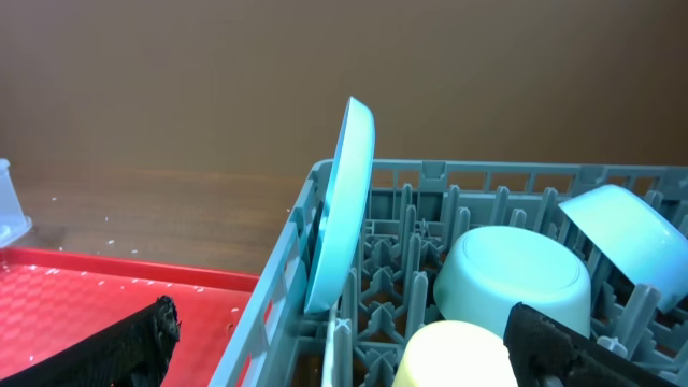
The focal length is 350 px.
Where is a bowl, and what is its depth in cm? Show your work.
Position in the image: (643, 245)
Edges: (611, 260), (658, 213)
Apparent span = √((658 − 611)² + (260 − 213)²) = 66 px
Physical span ≈ 5.1 cm
Distance from the camera = focal length × physical span / apparent span = 350 × 5.1 / 66 = 27.0 cm
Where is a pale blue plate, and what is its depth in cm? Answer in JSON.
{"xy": [352, 165], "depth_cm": 20.0}
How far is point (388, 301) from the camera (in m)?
0.35
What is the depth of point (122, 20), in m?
0.60
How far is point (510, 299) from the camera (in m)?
0.24
